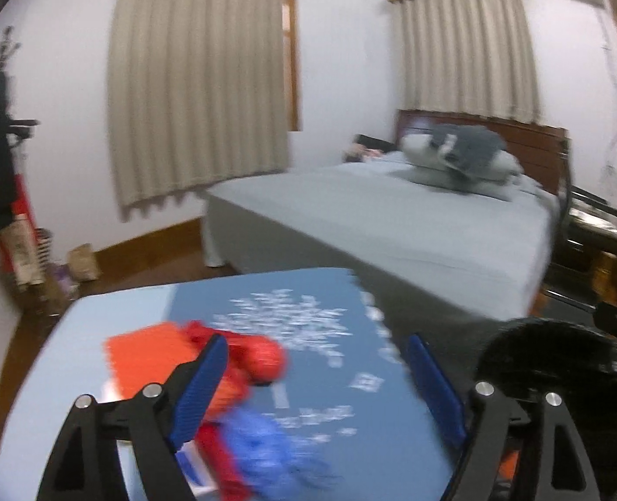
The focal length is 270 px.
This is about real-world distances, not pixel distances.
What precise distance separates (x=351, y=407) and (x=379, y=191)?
3.888ft

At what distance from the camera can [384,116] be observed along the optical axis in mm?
2710

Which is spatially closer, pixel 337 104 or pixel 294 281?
pixel 294 281

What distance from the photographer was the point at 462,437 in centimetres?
5.3

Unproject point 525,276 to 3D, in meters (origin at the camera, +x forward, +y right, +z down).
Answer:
(0.527, 0.565, 0.061)

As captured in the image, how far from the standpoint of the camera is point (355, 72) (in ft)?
8.454

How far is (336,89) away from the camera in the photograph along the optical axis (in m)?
2.538

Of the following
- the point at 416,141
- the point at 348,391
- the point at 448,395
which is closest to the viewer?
the point at 448,395

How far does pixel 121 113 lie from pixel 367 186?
1.777m

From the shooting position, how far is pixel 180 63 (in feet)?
4.888

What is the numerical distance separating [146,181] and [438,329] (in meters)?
2.001

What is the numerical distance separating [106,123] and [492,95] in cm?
306.5

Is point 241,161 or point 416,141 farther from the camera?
point 241,161

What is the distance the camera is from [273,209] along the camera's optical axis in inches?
42.81

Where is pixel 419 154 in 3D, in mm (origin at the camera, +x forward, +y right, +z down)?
(1478, 675, -602)

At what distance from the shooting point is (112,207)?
160.7 centimetres

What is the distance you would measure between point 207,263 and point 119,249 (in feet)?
2.709

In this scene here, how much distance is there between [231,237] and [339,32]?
2631 mm

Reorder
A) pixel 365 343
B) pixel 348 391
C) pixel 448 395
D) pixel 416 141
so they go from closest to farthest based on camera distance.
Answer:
pixel 448 395 < pixel 348 391 < pixel 365 343 < pixel 416 141

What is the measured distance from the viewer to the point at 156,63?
1.371 m

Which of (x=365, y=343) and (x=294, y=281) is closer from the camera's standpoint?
(x=365, y=343)

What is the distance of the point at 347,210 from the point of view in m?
0.992

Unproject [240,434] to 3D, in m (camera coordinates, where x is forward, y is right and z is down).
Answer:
(0.178, -0.058, 0.151)
